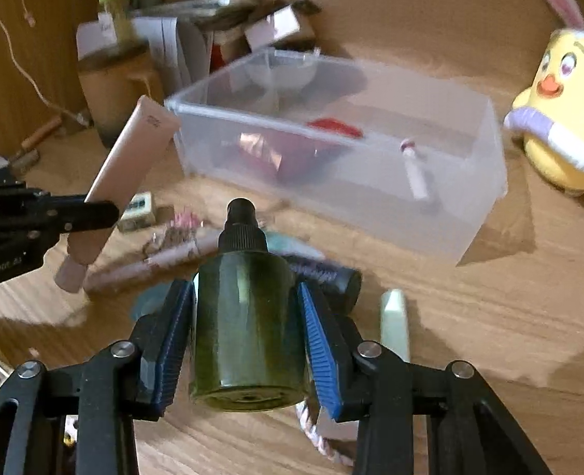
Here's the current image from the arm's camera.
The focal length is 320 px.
Which is nearer to us in this shot, the spot at <331, 124> or the spot at <178, 422>? Tell me briefly. Answer: The spot at <178, 422>, I think.
What's the straight distance from the spot at <330, 14> over to the spot at <226, 433>? Tell me briefly. Answer: Somewhere around 18.5in.
How far would I have to move to get from the spot at <417, 410> to the spot at <429, 273> in a straight line? Answer in a sentence. Answer: It's about 6.1in.
Does the spot at <429, 273> fall at a range of less than 20in from the camera? Answer: Yep
